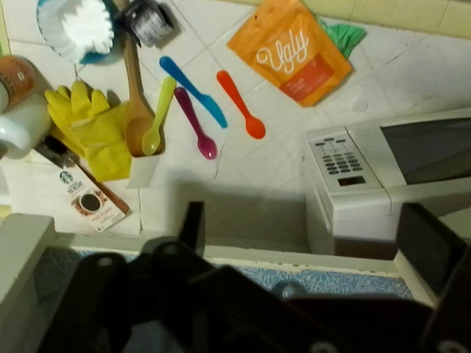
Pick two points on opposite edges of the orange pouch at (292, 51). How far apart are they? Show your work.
Physical size ≈ 12.6 cm
Endpoints: (268, 81), (318, 22)
Size in the image = √((318 - 268)² + (81 - 22)²) = 77 px
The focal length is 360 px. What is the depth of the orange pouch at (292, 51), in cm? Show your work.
Distance = focal length × physical size / size in the image = 360 × 12.6 / 77 = 58.9 cm
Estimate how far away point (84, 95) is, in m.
0.634
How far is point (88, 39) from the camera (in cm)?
59.0
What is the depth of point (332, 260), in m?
0.430
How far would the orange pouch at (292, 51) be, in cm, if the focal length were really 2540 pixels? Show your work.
Distance = focal length × physical size / size in the image = 2540 × 12.6 / 77 = 415.6 cm
